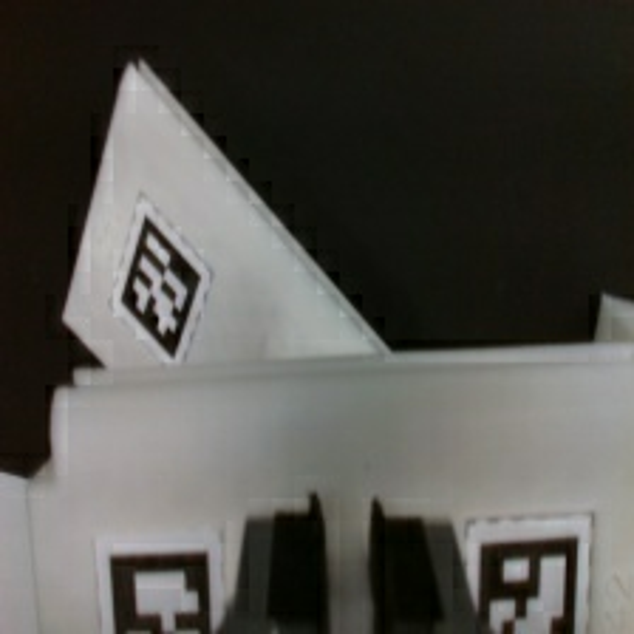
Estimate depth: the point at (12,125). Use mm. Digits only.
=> 158
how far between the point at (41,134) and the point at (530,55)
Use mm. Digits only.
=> 164
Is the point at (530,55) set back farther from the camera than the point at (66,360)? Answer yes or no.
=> no
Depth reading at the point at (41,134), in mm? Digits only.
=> 158
